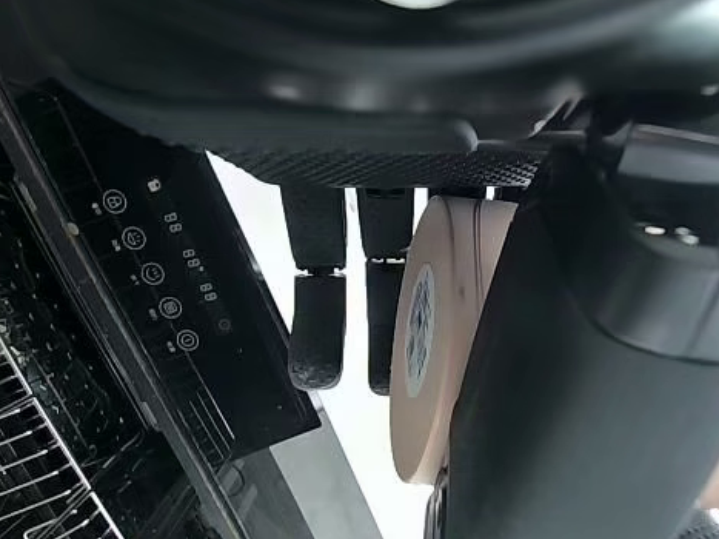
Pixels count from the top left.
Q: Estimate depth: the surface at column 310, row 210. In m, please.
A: Estimated at 0.137 m.
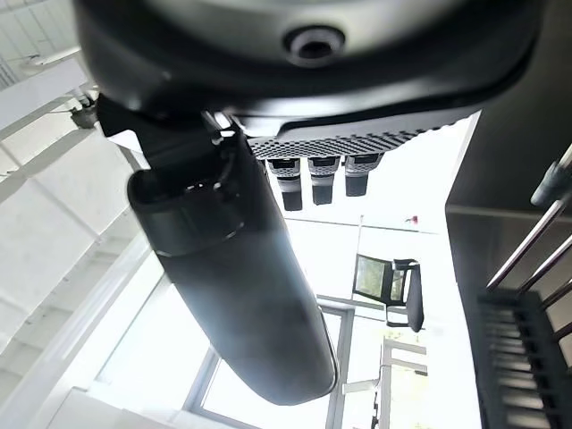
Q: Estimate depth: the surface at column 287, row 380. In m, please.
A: Estimated at 0.082 m.
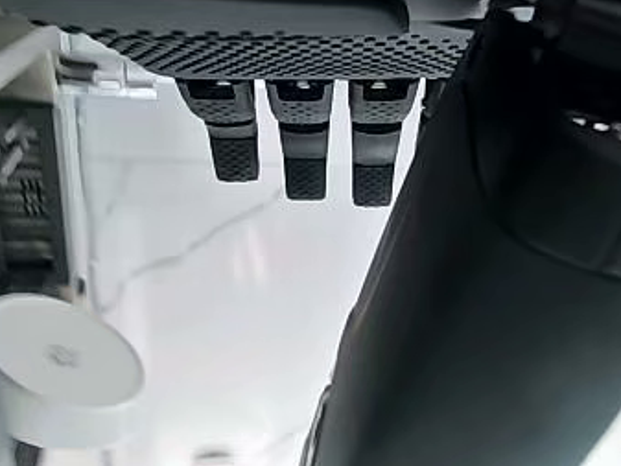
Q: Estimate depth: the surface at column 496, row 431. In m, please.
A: Estimated at 0.069 m.
